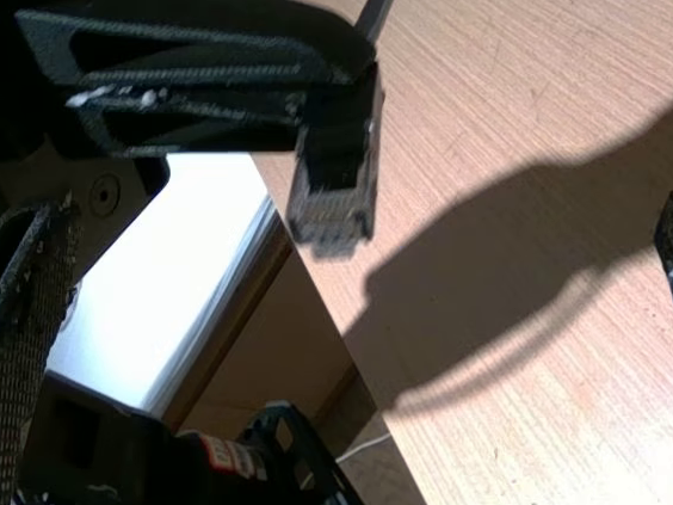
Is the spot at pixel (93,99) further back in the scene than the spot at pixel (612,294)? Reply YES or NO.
NO
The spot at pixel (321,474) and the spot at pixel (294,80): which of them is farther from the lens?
the spot at pixel (321,474)
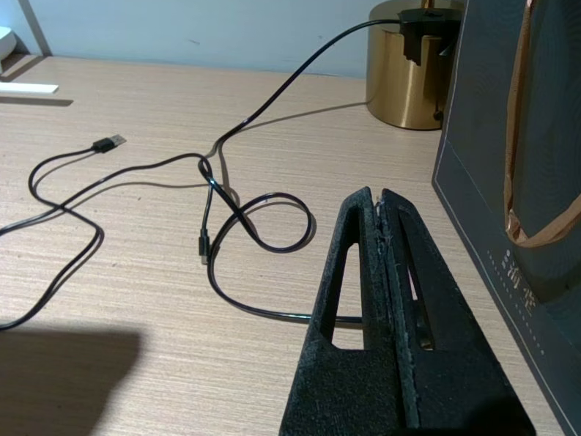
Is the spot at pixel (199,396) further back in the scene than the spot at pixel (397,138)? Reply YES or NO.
NO
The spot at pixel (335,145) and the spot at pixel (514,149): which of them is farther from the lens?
the spot at pixel (335,145)
